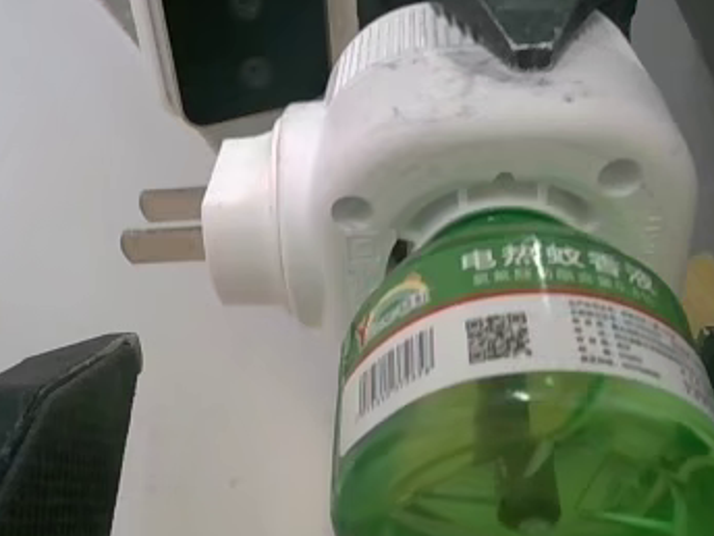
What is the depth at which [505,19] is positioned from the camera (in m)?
0.109

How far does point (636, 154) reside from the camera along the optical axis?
103 mm

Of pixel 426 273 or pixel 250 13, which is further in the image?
pixel 250 13

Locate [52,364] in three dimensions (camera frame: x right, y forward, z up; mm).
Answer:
(-32, 86, -10)

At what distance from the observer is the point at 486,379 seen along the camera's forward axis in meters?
0.074

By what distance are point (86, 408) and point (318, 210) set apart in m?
0.041

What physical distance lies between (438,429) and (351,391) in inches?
0.50

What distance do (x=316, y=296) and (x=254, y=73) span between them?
0.102 metres

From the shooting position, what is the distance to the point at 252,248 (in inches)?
4.63

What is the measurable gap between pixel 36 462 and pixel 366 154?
5.4 centimetres

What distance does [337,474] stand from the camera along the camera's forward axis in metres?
0.083

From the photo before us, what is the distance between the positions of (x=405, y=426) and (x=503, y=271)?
19 millimetres

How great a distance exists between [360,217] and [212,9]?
104 millimetres

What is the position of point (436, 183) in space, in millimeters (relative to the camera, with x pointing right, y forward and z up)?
(10, 105, 11)

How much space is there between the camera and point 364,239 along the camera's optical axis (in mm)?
109

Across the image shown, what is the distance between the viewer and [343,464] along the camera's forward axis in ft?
0.269

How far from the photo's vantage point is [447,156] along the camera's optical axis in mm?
103

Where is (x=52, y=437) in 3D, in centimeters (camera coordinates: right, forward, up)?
(-2.8, 7.4, -1.5)

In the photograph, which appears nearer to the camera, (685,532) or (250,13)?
(685,532)

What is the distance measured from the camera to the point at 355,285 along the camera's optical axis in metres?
0.114
